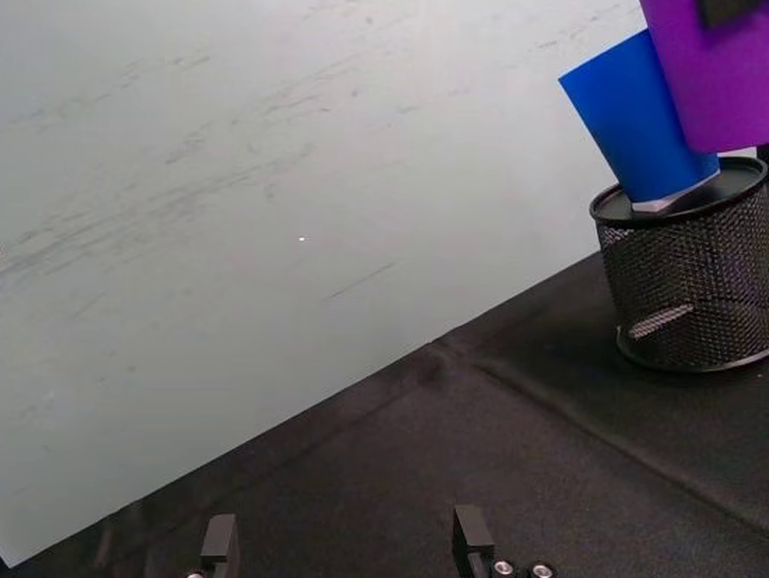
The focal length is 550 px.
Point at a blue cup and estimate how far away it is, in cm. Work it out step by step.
Location: (636, 119)
Edge pixels: (602, 54), (682, 197)
Apparent span = sqrt((682 - 602)^2 + (197 - 54)^2) = 164 px
True span ≈ 8.5 cm
Depth = focal length * true span / apparent span = 550 * 8.5 / 164 = 28.5 cm
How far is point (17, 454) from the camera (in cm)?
66.0
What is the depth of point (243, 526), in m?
0.350
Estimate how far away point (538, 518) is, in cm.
27.5
